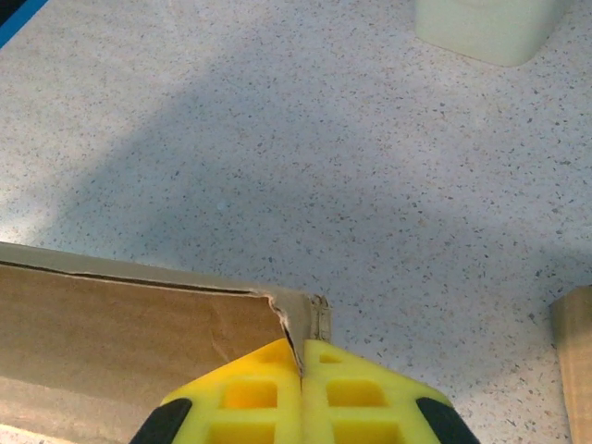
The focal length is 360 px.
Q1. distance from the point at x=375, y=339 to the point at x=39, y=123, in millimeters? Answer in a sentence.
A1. The direct distance between the point at x=375, y=339 and the point at x=39, y=123 works out to 449 millimeters.

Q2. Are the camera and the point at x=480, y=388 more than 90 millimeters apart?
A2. yes

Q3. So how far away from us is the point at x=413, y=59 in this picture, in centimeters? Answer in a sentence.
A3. The distance from the camera to the point at x=413, y=59 is 35.4 centimeters.

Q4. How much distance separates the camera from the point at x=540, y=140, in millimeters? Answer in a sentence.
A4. The distance from the camera to the point at x=540, y=140 is 292 millimeters.

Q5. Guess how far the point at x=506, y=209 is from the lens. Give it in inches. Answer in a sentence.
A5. The distance between the lens and the point at x=506, y=209 is 10.8 inches.

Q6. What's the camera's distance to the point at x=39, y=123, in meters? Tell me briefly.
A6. The point at x=39, y=123 sits 0.427 meters from the camera.

